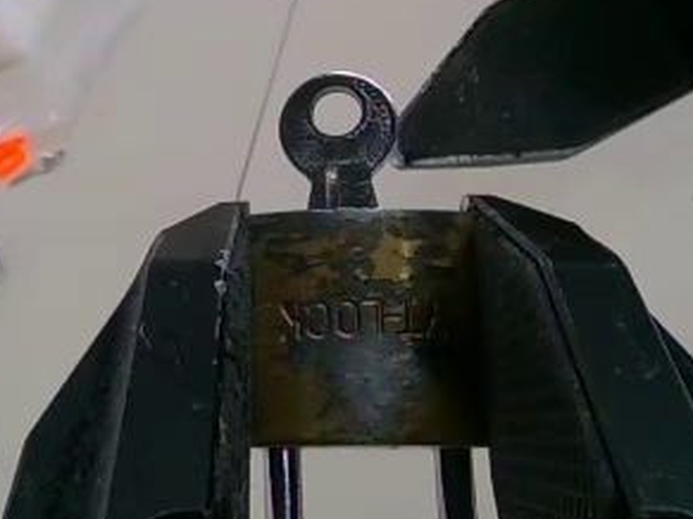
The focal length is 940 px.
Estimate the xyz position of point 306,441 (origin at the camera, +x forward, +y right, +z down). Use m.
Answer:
(0.095, -0.004, 0.018)

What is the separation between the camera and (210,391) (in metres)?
0.07

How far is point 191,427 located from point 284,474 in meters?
0.04

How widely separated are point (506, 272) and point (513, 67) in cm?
5.0

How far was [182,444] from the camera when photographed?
63 mm

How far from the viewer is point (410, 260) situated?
96 mm

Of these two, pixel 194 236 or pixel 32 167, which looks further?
pixel 32 167

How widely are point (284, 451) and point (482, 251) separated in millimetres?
29

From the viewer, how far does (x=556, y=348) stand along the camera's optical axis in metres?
0.07

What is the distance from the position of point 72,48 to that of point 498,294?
1.781ft

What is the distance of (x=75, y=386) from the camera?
71 mm

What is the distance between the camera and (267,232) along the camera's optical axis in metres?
0.10

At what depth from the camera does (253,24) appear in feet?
1.63

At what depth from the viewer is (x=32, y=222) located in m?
0.44

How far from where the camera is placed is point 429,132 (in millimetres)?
126

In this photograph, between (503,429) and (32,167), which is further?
(32,167)

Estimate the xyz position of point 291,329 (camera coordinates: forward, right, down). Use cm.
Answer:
(9.5, -0.6, 0.7)

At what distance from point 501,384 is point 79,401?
0.126 feet

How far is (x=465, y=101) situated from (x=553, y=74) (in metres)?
0.01

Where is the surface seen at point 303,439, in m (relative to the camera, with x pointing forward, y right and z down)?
(0.095, -0.004, 0.017)

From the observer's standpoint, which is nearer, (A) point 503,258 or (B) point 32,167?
(A) point 503,258
